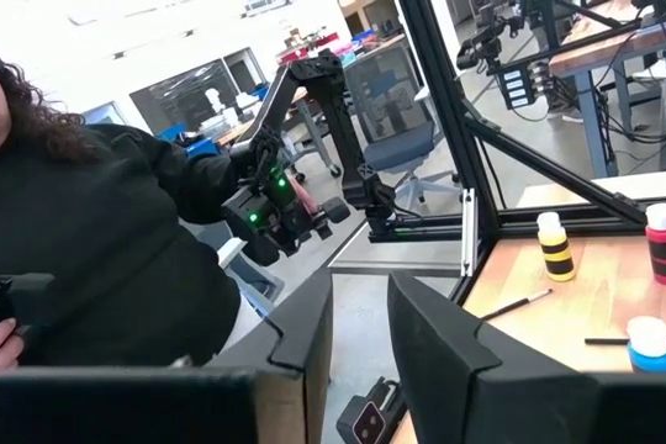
(1) In this picture, the blue paint bottle is left of the gripper or right?
Solution: right
(2) What's the depth of the blue paint bottle in this frame? (in centimetres) Leave out the unit.
Solution: 33.8
